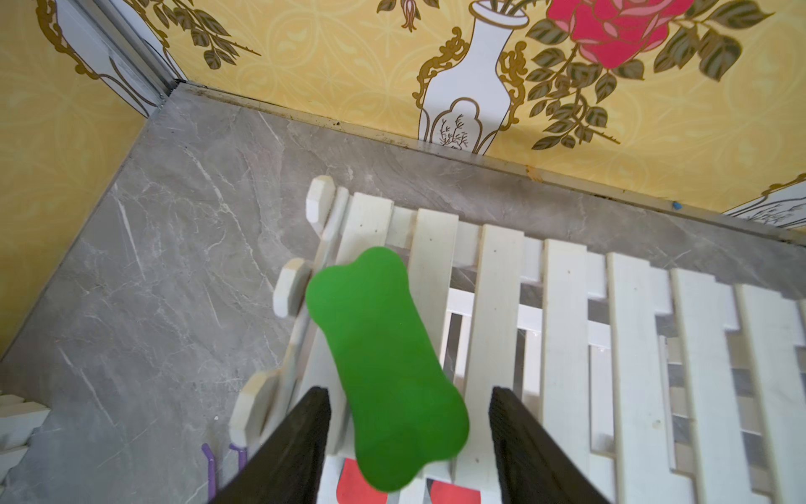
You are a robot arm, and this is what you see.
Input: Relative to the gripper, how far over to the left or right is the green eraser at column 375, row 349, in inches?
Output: left by 0.4 inches
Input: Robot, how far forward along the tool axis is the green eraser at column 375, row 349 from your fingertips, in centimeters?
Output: 1.0 centimeters
